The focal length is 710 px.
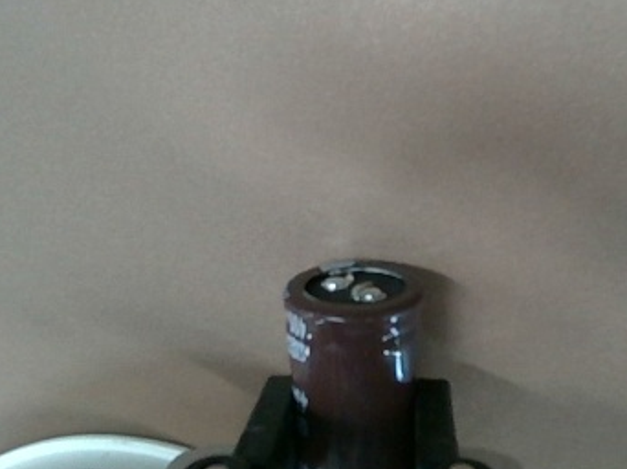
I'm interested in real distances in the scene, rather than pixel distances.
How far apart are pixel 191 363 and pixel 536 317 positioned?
0.087 meters

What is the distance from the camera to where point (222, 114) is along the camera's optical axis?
0.544 ft

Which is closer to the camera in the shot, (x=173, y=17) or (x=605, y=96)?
(x=605, y=96)

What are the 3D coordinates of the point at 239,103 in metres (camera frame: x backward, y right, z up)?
(-0.164, -0.017, 0.030)

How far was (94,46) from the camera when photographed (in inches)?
6.69

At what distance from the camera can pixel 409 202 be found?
0.159m

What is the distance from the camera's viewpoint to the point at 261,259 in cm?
17.4

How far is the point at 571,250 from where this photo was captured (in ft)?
0.498

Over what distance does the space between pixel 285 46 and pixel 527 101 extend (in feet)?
0.179

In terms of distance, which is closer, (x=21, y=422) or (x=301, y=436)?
(x=301, y=436)

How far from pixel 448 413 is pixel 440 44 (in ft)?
0.251

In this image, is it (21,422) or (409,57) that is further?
(21,422)

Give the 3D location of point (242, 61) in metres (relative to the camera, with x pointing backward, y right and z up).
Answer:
(-0.160, -0.016, 0.039)

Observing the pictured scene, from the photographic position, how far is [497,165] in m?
0.151

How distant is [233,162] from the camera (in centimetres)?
16.9

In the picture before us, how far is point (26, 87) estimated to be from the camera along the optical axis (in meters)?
0.178

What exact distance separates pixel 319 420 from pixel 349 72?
2.90 inches
